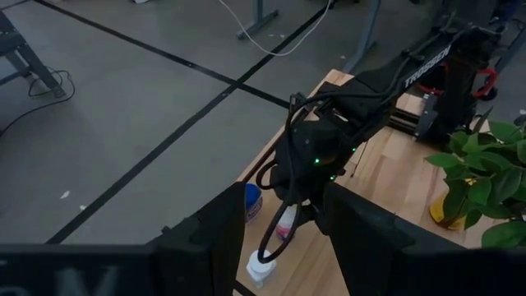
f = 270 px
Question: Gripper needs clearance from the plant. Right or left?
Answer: left

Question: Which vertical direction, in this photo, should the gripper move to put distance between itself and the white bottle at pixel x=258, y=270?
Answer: up

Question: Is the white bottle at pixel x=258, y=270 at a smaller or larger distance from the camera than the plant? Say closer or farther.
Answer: farther

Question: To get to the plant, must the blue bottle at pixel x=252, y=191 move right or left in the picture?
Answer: right

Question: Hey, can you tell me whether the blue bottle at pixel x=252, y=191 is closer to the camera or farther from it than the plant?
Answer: farther

